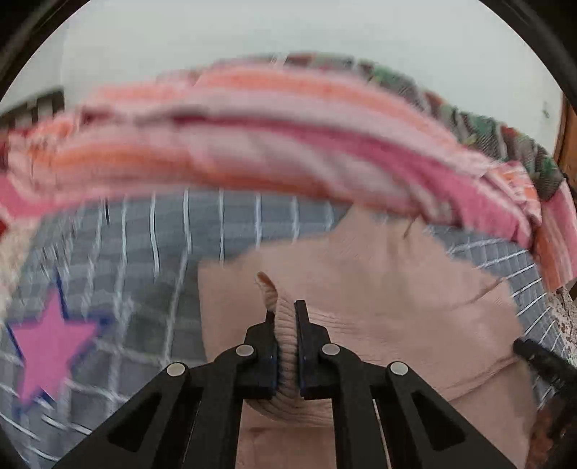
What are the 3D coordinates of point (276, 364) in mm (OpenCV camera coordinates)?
(-3, 42, 74)

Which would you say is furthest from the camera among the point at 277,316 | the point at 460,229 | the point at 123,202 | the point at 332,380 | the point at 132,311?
the point at 460,229

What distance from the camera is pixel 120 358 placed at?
0.400ft

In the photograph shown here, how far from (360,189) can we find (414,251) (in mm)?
114

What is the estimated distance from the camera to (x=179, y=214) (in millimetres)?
233

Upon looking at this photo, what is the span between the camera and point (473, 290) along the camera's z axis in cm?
22.8

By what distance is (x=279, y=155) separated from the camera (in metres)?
0.267

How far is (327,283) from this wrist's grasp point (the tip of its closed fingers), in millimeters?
97

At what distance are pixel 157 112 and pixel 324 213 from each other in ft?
0.912

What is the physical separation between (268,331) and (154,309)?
0.413 ft

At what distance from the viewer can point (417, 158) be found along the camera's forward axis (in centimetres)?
26.0

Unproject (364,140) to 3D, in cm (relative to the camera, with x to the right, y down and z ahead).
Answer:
(10.6, -14.8, 25.7)

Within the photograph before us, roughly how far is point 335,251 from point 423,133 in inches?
9.54

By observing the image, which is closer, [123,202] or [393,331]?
[393,331]

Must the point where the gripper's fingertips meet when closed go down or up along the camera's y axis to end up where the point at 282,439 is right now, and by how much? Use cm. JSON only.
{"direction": "down", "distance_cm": 7.8}

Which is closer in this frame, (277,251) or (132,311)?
(132,311)

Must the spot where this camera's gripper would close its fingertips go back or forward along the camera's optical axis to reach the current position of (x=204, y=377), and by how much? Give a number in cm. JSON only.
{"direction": "back", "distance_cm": 6.4}

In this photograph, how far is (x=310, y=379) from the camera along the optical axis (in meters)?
0.067

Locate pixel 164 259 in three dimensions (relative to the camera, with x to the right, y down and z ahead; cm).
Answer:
(-12.9, 0.9, 21.3)

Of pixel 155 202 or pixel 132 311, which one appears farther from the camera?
pixel 155 202

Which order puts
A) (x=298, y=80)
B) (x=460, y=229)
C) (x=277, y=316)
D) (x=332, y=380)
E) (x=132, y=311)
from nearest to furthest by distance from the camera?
(x=332, y=380) → (x=277, y=316) → (x=132, y=311) → (x=298, y=80) → (x=460, y=229)

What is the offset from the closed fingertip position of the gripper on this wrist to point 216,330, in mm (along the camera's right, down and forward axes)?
(-50, 23, 17)

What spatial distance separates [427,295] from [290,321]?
0.673 feet

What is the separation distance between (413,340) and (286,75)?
0.371 meters

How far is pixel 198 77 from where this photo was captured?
269mm

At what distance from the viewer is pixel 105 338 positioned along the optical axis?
0.117 meters

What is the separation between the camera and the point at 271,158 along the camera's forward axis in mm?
270
